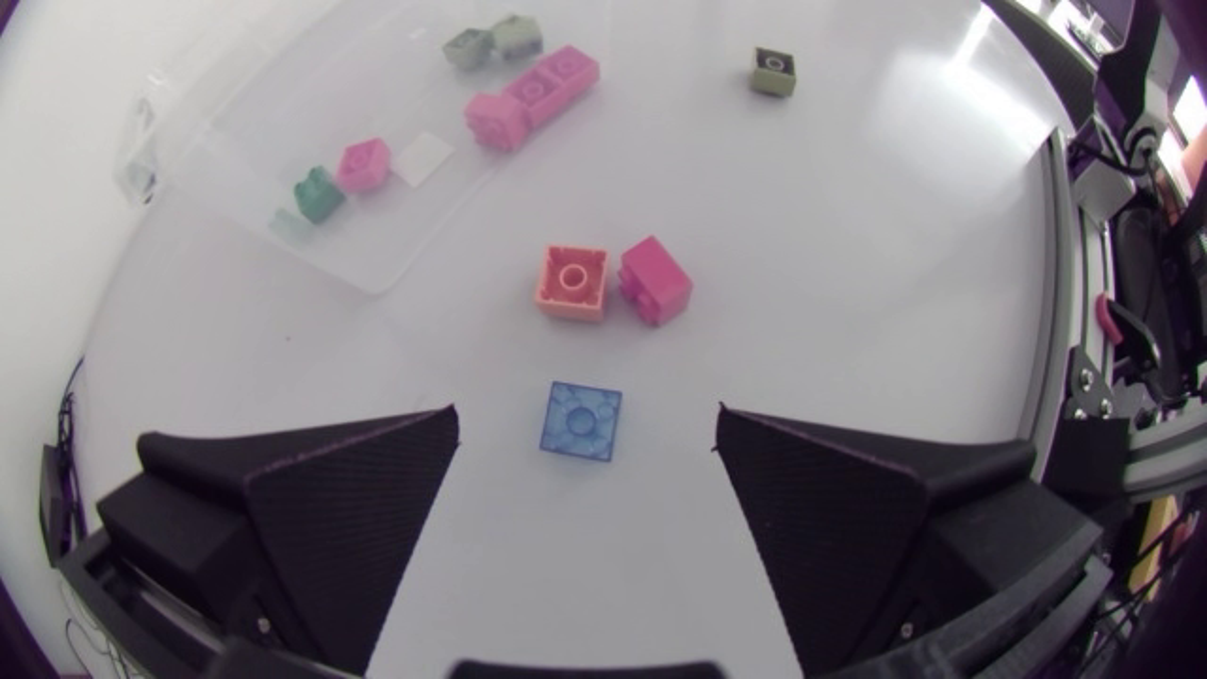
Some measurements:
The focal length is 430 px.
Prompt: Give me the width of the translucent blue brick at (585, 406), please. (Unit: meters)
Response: Approximately 0.031 meters.

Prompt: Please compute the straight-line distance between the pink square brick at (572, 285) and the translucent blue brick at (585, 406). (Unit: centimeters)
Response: Approximately 6.1 centimeters.

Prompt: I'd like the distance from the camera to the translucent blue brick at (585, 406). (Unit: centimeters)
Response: Approximately 18.7 centimeters.

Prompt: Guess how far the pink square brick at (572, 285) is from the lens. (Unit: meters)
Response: Approximately 0.213 meters.

